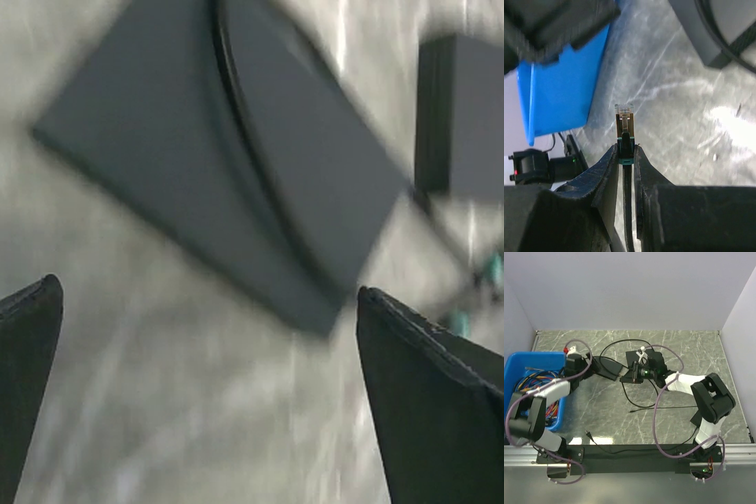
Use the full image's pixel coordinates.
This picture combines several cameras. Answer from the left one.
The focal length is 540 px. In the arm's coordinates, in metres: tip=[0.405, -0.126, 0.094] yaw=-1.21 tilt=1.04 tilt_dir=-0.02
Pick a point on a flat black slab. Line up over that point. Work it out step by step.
Flat black slab: pixel (190, 174)
Going straight down, the gripper lands at: (109, 282)
Offset right in the picture ≈ 0.021 m
Offset up in the picture ≈ 0.042 m
Picture right, in the arm's axes = (cos(yaw), sin(yaw)) = (cos(-1.21), sin(-1.21)) = (0.353, -0.936)
Picture up, in the arm's axes = (-sin(yaw), cos(yaw)) = (0.936, 0.353)
Move = offset right * picture right + offset up * picture up = 0.021 * (0.353, -0.936) + 0.042 * (0.936, 0.353) = (0.047, -0.005) m
Goal = tip + move = (0.405, -0.126) + (0.047, -0.005) = (0.452, -0.131) m
Length of the move = sqrt(0.047^2 + (-0.005)^2) = 0.047 m
Lined up before moving (within 0.02 m)? 0.047 >= 0.02, so no
